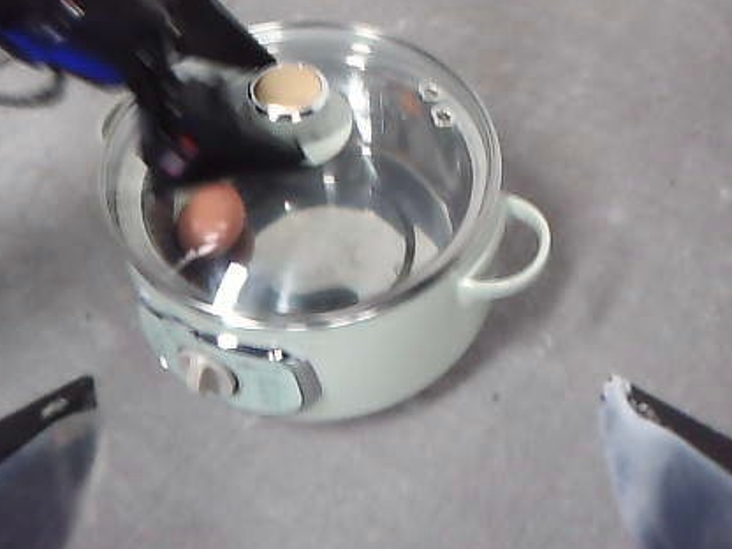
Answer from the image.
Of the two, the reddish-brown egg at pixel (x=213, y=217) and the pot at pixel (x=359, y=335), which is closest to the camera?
The pot is closer to the camera.
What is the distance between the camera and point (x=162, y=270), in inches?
17.5 in or so.
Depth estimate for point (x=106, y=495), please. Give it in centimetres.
Estimated at 51.1 cm.
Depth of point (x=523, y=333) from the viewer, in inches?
Maybe 22.1 in.
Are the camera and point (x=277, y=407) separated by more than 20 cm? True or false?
True.
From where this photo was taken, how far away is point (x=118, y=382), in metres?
About 0.556 m.
